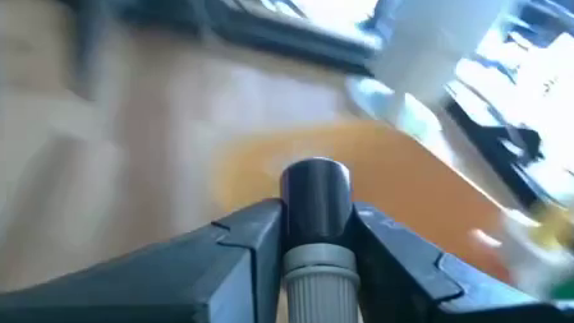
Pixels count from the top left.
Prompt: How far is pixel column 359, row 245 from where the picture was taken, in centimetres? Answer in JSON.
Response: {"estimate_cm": 9.1}

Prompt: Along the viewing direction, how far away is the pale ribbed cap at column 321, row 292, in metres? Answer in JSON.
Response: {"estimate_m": 0.085}

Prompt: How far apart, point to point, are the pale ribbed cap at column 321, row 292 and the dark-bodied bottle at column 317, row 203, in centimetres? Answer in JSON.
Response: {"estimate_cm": 2.0}

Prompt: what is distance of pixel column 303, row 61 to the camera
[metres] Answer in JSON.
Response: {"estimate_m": 0.502}

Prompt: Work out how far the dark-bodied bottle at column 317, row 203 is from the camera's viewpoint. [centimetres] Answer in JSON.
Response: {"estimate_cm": 9.6}

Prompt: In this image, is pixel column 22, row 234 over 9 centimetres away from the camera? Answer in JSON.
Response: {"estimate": true}

